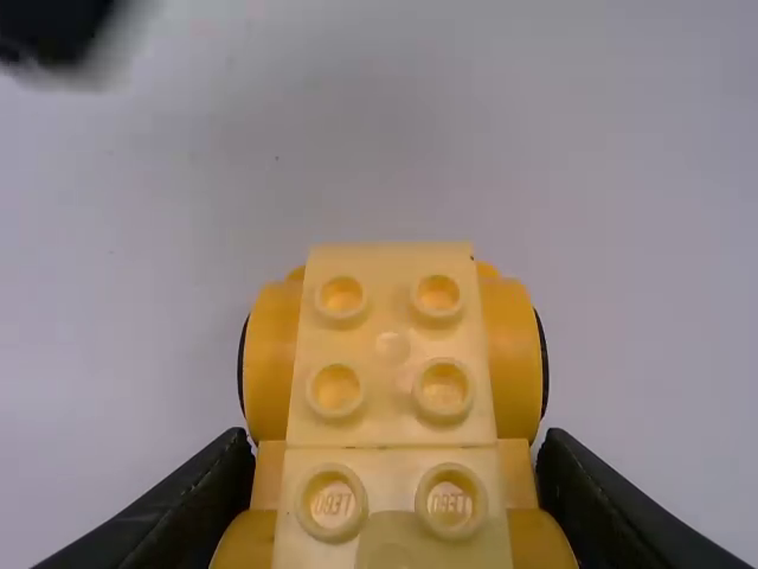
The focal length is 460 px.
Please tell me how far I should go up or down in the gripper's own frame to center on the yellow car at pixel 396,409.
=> up 2.7 cm
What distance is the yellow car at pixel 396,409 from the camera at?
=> 6.8 cm
